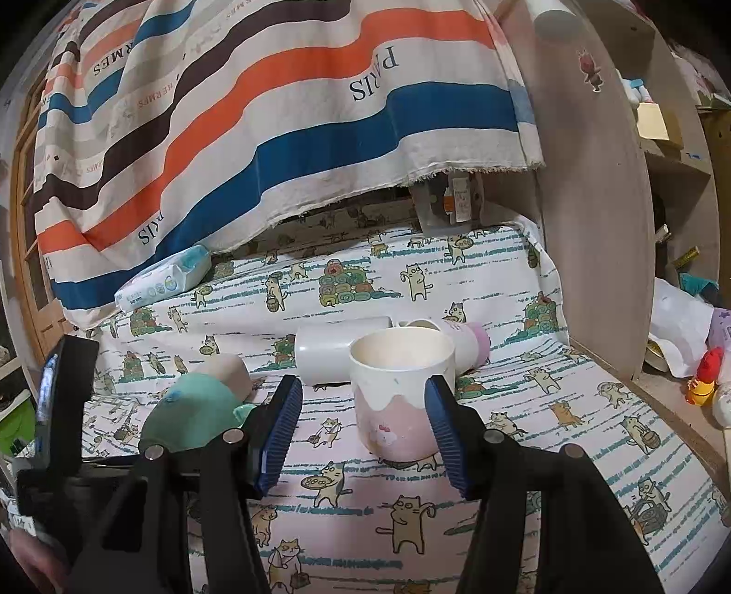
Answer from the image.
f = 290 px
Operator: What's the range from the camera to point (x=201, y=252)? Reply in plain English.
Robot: Point (x=201, y=252) appears at a camera distance of 18.0 inches.
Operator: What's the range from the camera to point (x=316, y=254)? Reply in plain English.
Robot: Point (x=316, y=254) appears at a camera distance of 17.0 inches.
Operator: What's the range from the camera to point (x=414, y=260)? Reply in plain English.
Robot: Point (x=414, y=260) appears at a camera distance of 14.6 inches.
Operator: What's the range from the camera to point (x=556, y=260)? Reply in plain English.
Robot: Point (x=556, y=260) appears at a camera distance of 12.9 inches.
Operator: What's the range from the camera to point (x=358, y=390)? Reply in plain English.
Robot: Point (x=358, y=390) appears at a camera distance of 7.6 inches.
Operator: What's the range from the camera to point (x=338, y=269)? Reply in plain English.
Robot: Point (x=338, y=269) appears at a camera distance of 14.9 inches.
